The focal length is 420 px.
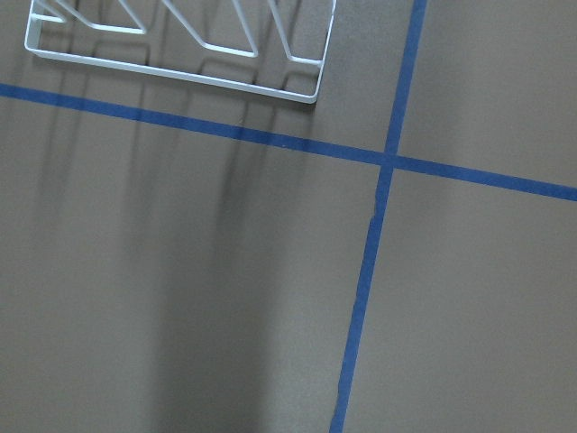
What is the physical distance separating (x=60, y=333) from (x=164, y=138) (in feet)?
0.576

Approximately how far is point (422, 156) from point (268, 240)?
5.29 inches

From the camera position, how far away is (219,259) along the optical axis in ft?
1.067

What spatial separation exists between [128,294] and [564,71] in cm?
37.6

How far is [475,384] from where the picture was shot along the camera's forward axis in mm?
317

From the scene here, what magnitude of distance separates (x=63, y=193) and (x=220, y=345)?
0.566 feet

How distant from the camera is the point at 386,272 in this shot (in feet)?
1.049

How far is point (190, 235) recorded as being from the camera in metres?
0.326

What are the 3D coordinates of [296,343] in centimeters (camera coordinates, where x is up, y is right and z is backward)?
(-9.9, 0.5, -32.3)

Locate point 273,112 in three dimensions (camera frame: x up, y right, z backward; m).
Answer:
(0.079, -0.012, -0.322)

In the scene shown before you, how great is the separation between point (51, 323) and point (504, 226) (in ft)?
1.184

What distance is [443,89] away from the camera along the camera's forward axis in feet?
1.041

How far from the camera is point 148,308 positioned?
1.076ft

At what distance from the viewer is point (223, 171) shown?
32.5 centimetres

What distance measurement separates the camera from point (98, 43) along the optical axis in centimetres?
32.6

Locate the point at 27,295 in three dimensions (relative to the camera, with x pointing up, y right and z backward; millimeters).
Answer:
(-64, -209, -332)

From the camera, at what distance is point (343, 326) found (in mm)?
322

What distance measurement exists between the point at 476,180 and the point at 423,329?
12.0 cm
